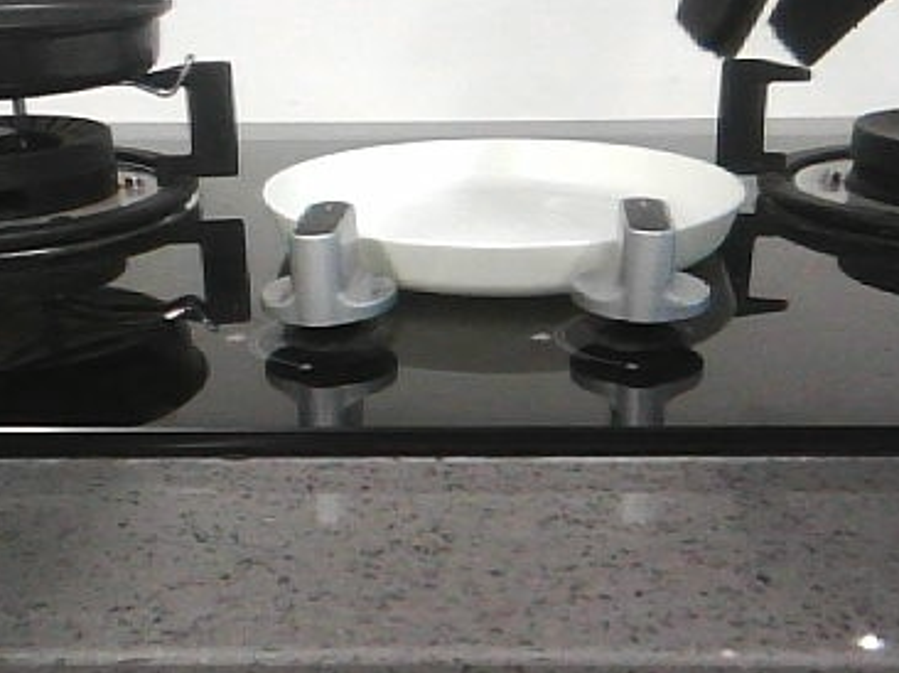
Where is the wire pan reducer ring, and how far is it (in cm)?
(180, 79), 51.7 cm
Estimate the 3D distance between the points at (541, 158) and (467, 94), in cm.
25.4
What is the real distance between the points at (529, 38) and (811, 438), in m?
0.526
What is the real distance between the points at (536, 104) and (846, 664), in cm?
60.9
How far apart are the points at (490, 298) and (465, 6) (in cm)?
43.0
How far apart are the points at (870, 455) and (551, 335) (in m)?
0.124
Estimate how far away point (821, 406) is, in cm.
85.0
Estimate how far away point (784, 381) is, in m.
0.843
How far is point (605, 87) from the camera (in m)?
0.774
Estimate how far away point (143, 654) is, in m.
0.234
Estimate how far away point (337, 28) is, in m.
0.767
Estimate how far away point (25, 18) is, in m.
0.578
